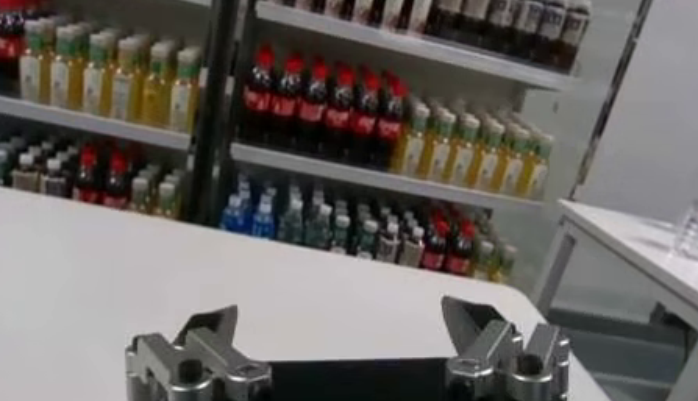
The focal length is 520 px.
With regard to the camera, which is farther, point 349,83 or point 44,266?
point 349,83

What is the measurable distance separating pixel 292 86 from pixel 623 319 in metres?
1.963

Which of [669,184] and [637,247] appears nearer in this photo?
[637,247]

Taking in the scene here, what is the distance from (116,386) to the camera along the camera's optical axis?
36.5 centimetres

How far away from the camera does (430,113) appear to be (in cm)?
144.2

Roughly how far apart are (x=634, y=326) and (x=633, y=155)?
0.849 meters

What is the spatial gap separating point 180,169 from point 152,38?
1.238ft

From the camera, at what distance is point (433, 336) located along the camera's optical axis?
54.3 centimetres

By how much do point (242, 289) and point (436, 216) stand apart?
1094 millimetres

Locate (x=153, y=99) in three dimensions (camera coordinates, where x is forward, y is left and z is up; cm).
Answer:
(129.5, 49.7, 25.8)

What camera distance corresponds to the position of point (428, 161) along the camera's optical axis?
4.652 feet

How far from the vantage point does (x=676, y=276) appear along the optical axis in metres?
0.939

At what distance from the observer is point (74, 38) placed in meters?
1.236

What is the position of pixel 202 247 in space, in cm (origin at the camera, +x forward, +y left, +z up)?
(59.3, 17.0, -5.4)

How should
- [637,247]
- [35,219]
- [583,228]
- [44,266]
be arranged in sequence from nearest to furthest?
[44,266] → [35,219] → [637,247] → [583,228]

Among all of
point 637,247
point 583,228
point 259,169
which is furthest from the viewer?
point 259,169

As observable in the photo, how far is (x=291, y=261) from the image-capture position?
2.024 ft

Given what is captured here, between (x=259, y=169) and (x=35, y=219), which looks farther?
(x=259, y=169)

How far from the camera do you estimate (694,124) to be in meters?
2.090

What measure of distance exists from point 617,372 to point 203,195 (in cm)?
183.1

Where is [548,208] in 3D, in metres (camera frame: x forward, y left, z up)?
(1.469, -0.559, -0.022)

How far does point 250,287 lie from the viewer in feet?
1.773

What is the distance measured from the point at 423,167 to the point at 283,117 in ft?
1.328
